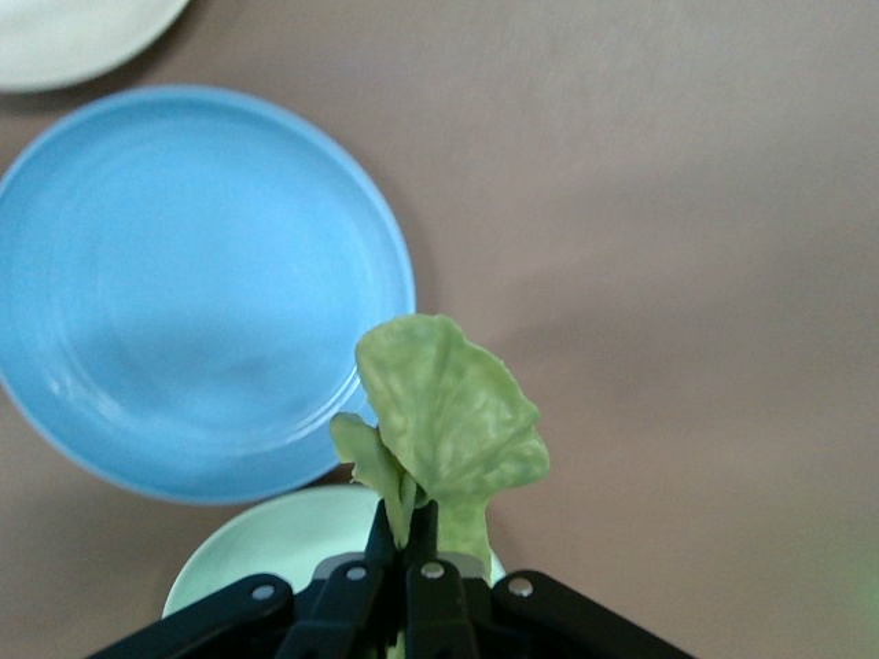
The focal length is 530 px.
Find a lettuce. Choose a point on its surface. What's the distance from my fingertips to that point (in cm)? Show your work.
Where the fingertips would meet: pixel (407, 525), depth ~ 16.4 cm
Lettuce: pixel (447, 420), depth ~ 15.5 cm
Ahead = object depth - fingertip depth = 15.5 - 16.4 = -0.9 cm
Right of the fingertips ~ 1.2 cm
Down from the fingertips ~ -3.4 cm
Straight-line distance = sqrt(ahead**2 + right**2 + down**2) = sqrt((-0.9)**2 + 1.2**2 + (-3.4)**2) = 3.7 cm
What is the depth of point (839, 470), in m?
0.338
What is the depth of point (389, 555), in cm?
12.8
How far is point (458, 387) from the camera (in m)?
0.157
